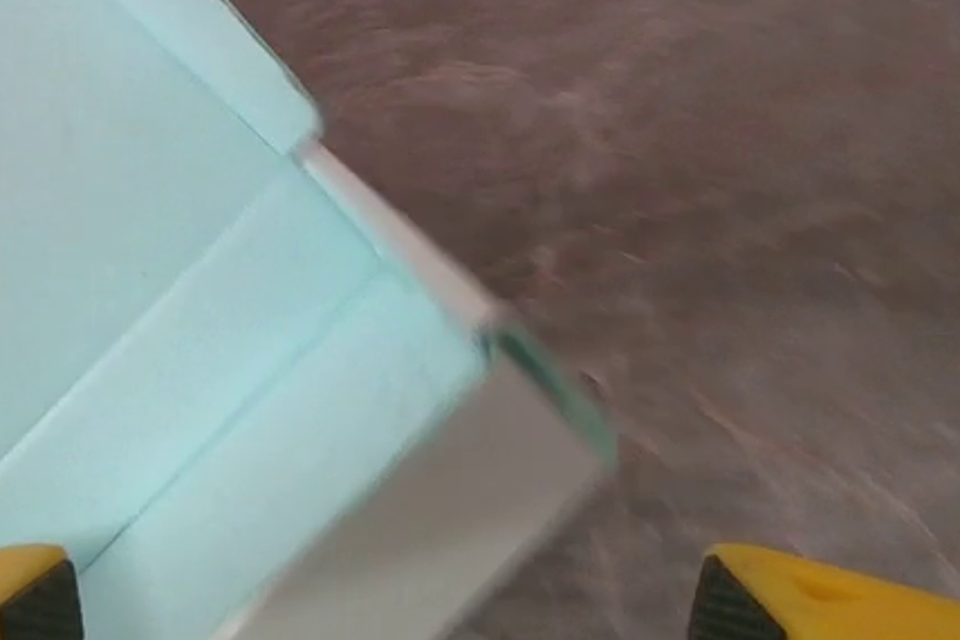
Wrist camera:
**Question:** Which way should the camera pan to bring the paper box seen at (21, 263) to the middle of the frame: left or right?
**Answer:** left

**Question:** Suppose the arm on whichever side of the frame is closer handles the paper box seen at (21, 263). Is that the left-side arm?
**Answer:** yes

